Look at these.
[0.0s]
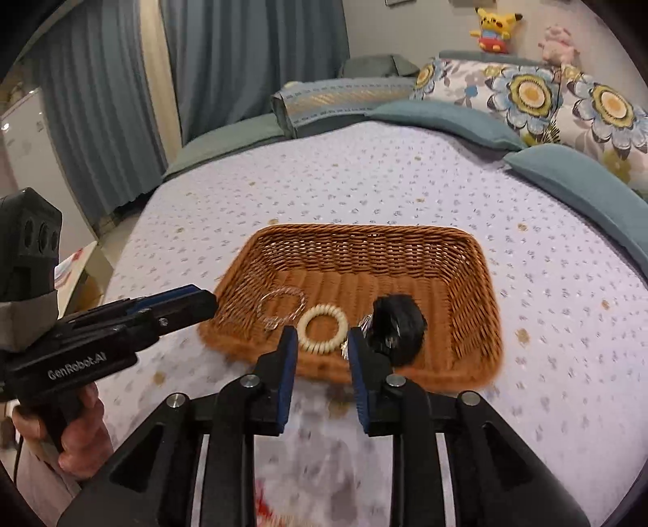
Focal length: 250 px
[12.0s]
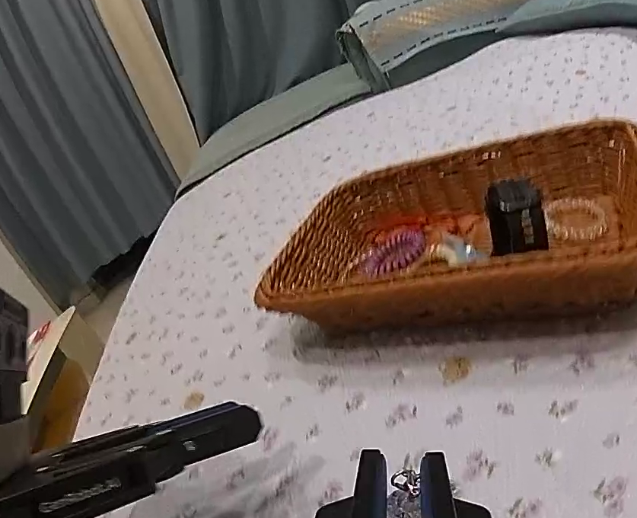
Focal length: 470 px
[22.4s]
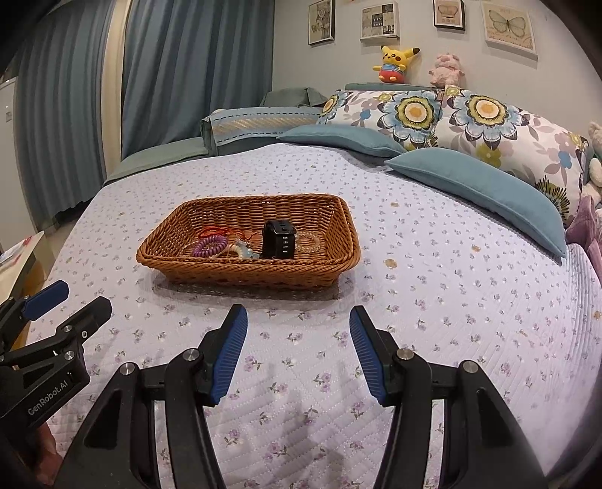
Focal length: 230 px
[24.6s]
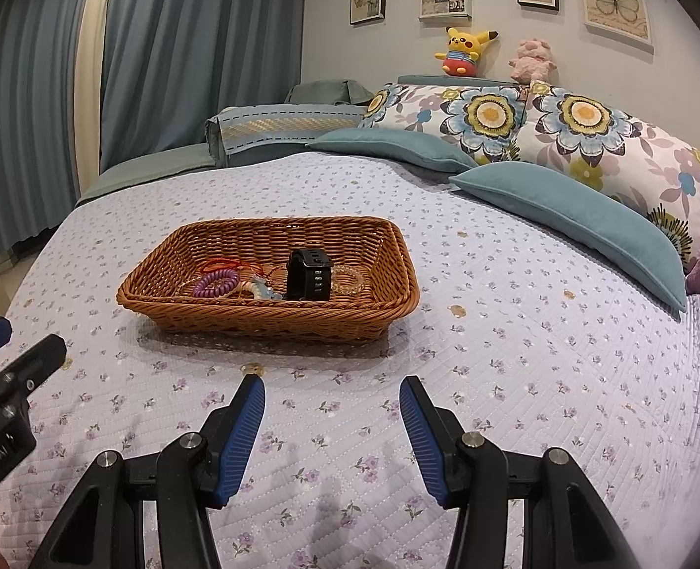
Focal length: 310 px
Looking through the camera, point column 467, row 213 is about 611 millimetres away.
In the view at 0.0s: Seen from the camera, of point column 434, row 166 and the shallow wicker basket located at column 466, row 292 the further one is point column 434, row 166.
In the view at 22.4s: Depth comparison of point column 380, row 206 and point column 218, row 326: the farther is point column 380, row 206.
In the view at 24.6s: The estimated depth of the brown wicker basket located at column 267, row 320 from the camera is 244 millimetres.
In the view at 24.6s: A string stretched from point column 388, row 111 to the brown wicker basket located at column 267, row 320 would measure 1137 millimetres.
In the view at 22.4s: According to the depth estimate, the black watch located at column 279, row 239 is 251 millimetres from the camera.
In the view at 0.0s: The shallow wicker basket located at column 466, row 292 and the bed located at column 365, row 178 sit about 386 millimetres from each other.
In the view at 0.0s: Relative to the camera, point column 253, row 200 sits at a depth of 540 millimetres.
